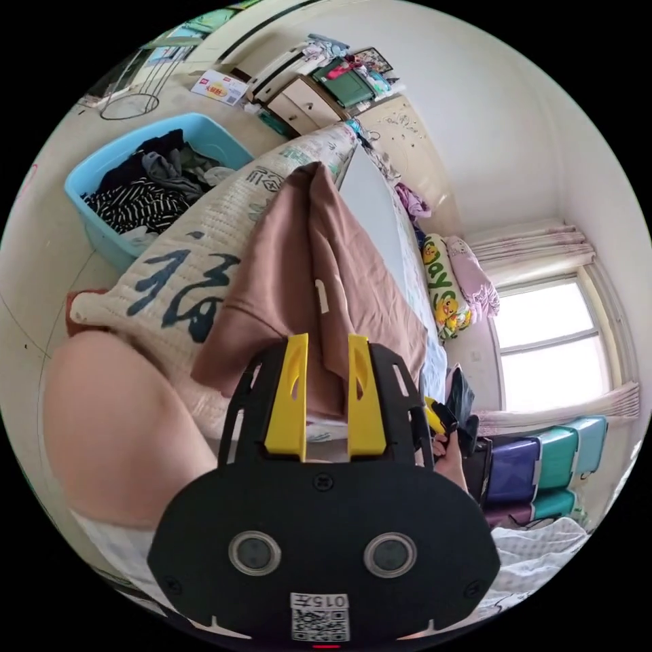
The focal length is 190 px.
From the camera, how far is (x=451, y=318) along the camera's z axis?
126.6 cm

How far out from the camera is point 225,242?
0.154 m

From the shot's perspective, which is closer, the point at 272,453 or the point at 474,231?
the point at 272,453

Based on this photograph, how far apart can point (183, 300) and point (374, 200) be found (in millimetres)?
761

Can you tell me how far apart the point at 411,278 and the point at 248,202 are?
2.639 ft

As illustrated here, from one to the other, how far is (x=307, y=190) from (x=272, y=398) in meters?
0.289

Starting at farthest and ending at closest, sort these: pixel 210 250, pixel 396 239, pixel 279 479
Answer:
1. pixel 396 239
2. pixel 210 250
3. pixel 279 479

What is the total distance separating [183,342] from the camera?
0.375 feet

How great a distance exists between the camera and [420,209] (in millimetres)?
1474

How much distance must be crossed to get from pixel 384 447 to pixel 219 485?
0.189 ft

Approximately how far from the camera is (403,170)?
1.318 metres

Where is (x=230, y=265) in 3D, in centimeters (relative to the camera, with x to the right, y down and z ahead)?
(-8.7, -6.0, 15.2)

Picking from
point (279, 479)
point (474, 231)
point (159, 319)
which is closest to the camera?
point (279, 479)

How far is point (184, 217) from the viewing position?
0.142m

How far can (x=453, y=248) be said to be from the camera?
53.07 inches

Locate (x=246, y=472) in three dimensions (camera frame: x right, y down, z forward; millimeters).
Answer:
(-25, 43, 47)

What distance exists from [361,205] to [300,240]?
39.9cm

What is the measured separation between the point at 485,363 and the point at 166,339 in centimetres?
195.3

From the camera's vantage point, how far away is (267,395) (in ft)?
0.260

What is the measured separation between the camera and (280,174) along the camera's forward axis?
24.4 cm

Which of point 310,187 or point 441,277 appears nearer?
point 310,187

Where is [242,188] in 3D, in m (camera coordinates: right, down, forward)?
(-0.111, -0.187, 0.190)

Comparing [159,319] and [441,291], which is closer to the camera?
[159,319]
